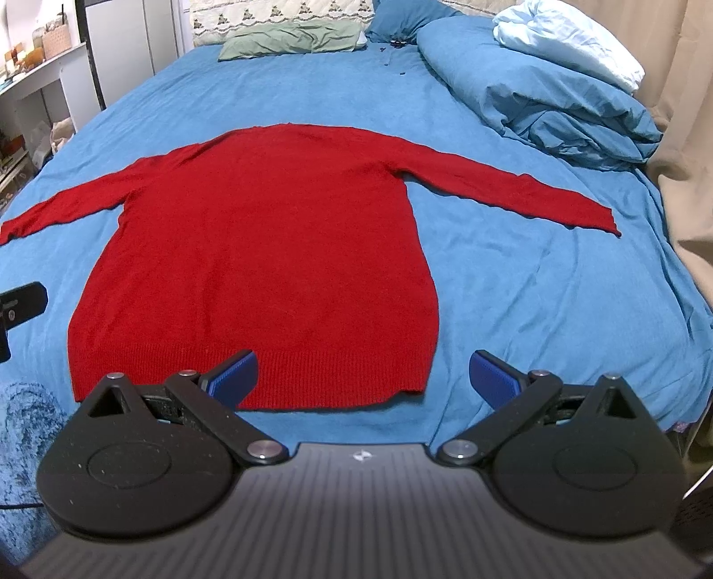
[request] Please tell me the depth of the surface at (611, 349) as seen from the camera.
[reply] The camera is separated from the surface at (611, 349) by 12.4 inches.
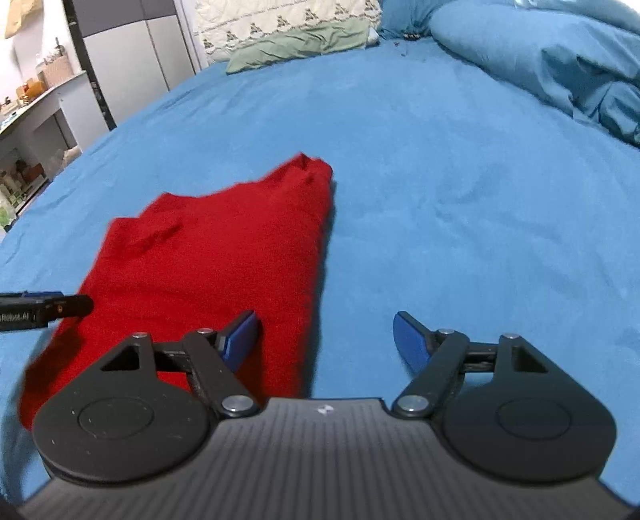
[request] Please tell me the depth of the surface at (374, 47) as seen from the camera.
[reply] The camera is separated from the surface at (374, 47) by 35.4 inches.
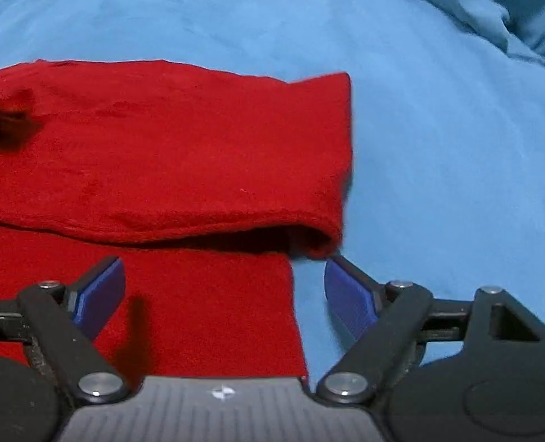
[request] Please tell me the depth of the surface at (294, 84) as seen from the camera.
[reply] The camera is separated from the surface at (294, 84) by 10.8 inches.
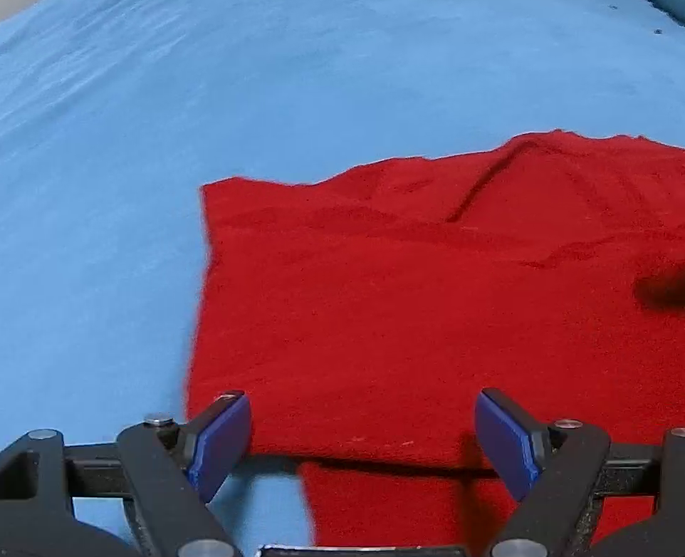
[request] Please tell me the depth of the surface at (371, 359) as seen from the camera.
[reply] The camera is separated from the surface at (371, 359) by 7.1 inches.
